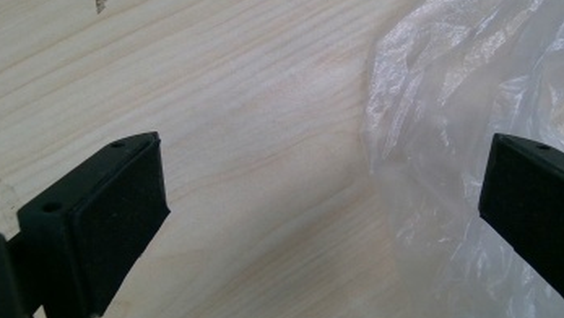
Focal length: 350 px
The spot at pixel (247, 119) appears at a camera distance of 16.9 cm.
Between the spot at pixel (91, 44) and the spot at pixel (410, 289), the lens is nearest to the spot at pixel (410, 289).
Judging by eye, the spot at pixel (268, 283) is 15.4 cm from the camera.
The spot at pixel (516, 130) sits 15.9 cm from the camera.
The estimated depth of the spot at pixel (43, 122) from the camera is 17.6 cm.
The distance between the camera and the spot at pixel (0, 73) comes out to 18.3 cm.
